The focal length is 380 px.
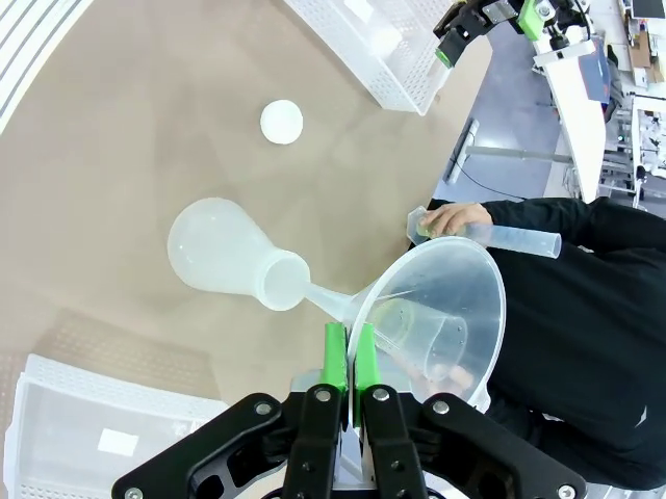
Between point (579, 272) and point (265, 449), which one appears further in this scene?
point (579, 272)

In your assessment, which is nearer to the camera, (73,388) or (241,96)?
(73,388)

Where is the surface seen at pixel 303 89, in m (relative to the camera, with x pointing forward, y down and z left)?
(0.448, -0.210, 0.041)

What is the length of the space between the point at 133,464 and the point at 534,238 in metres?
0.629

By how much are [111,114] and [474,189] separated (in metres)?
2.424

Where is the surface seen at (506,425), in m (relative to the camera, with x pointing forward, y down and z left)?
(0.584, 0.311, -0.309)

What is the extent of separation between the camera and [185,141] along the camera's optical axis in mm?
371

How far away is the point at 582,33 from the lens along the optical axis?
115.9cm

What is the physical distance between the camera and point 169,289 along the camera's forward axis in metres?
0.394

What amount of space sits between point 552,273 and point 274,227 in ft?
1.584

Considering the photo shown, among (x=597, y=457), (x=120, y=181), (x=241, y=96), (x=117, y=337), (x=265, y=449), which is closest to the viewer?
(x=265, y=449)

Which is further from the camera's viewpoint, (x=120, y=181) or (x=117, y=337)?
(x=117, y=337)

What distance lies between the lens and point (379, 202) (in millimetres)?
578

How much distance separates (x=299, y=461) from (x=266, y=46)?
447 millimetres

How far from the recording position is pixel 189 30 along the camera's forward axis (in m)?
0.339

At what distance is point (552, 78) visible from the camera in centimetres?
98.6

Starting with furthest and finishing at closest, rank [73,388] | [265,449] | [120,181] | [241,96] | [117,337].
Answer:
1. [241,96]
2. [117,337]
3. [120,181]
4. [73,388]
5. [265,449]

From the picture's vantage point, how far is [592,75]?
116.7 centimetres

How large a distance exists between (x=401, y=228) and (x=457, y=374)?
0.450 meters

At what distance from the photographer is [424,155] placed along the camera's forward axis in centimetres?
62.6

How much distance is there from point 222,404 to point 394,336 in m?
0.352

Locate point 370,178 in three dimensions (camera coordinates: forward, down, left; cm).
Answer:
(55.6, -11.4, -5.3)

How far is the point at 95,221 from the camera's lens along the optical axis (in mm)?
326
